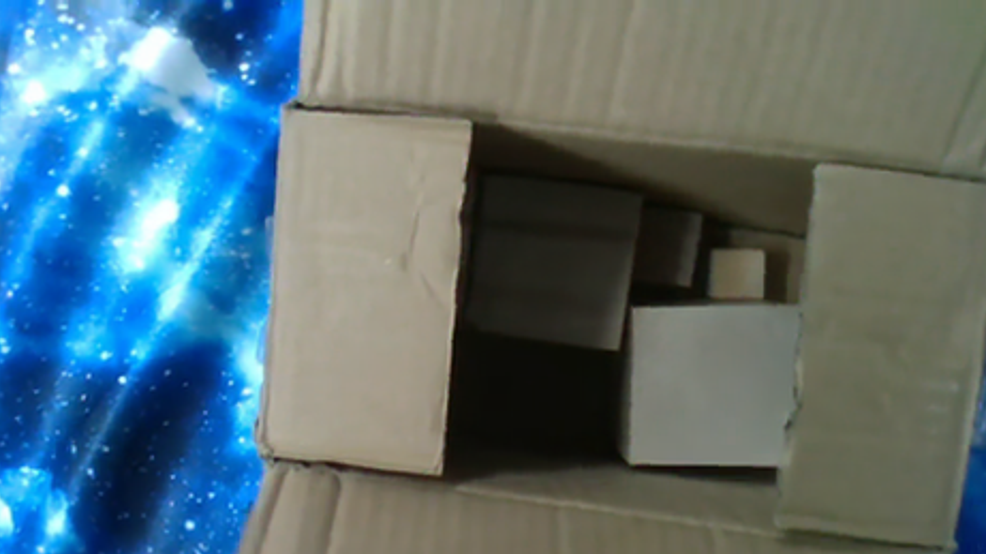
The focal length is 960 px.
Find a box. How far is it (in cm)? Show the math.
Location: (820, 129)
Endpoints: (273, 311), (979, 365)
Apparent size = √((979 − 273)² + (365 − 311)²) = 708 px
Real size ≈ 20.4 cm
Distance = focal length × real size ÷ apparent size = 960 × 20.4 ÷ 708 = 27.7 cm
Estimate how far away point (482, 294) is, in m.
0.36
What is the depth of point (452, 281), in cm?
28.0
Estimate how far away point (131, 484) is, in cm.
43.7
